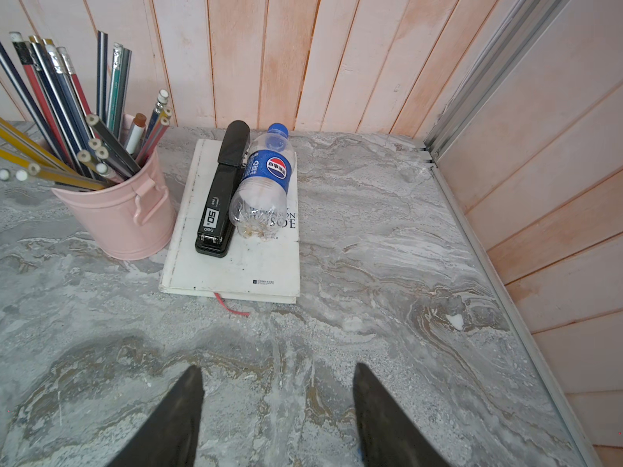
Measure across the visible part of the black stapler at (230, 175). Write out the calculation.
Physical span ≈ 15.8 cm
Edges: (209, 255), (244, 122)
Apparent span = √((244 - 209)² + (255 - 122)²) = 138 px
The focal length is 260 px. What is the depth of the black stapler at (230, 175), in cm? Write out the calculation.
Depth = focal length × physical span / apparent span = 260 × 15.8 / 138 = 29.8 cm
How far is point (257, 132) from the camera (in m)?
0.453
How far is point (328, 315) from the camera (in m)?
0.301
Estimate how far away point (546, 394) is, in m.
0.290
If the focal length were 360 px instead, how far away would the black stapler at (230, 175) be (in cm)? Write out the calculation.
Depth = focal length × physical span / apparent span = 360 × 15.8 / 138 = 41.2 cm
